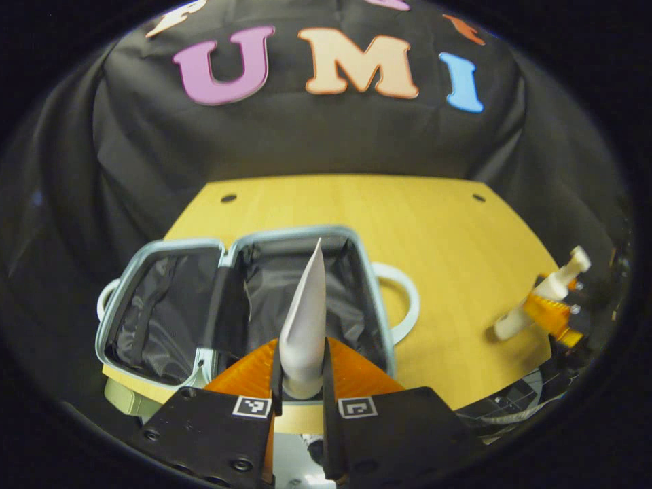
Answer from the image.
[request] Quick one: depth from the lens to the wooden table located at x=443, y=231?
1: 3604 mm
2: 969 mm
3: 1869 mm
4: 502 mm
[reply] 4
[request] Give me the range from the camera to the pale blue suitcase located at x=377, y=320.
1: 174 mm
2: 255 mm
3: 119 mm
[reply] 2
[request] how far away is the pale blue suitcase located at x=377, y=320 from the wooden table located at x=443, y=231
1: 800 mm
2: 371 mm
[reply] 2
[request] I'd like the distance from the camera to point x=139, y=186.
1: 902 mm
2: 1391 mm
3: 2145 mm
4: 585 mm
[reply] 4
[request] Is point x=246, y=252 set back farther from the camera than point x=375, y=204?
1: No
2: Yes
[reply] 1
